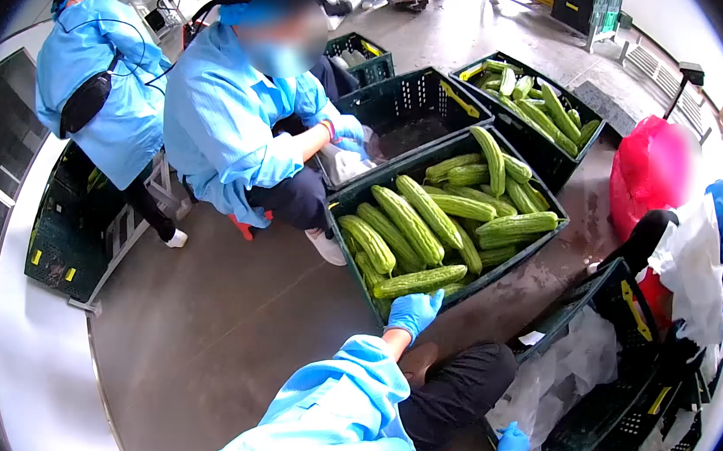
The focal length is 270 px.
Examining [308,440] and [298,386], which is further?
[298,386]

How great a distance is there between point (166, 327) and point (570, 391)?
5.765 feet

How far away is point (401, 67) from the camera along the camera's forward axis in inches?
56.56

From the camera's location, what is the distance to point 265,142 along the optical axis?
0.540 metres

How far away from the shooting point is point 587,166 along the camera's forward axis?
0.933 m

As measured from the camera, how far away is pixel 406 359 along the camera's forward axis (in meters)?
0.739

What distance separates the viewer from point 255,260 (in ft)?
3.512

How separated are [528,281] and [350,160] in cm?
75.9

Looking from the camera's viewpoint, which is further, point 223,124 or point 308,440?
point 223,124

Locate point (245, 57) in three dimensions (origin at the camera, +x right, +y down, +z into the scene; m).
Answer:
(-0.246, -0.364, 0.461)

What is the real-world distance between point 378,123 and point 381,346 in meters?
0.930

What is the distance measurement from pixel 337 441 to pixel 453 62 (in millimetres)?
1838

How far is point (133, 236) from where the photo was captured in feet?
3.927

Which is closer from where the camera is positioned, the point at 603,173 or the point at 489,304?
the point at 489,304

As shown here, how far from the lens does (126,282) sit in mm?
1210

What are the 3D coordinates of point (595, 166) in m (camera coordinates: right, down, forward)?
(1.128, -0.306, 0.918)

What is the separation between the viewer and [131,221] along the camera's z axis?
125.4 cm

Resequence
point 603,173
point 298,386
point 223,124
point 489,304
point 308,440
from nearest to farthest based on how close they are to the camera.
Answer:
point 308,440
point 298,386
point 223,124
point 489,304
point 603,173

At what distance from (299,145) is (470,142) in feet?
1.715

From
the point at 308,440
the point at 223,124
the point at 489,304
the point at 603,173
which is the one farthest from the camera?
the point at 603,173

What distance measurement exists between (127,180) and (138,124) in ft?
0.923

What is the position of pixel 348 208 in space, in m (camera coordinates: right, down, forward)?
(-0.038, -0.049, 0.785)

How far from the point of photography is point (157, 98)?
772 millimetres
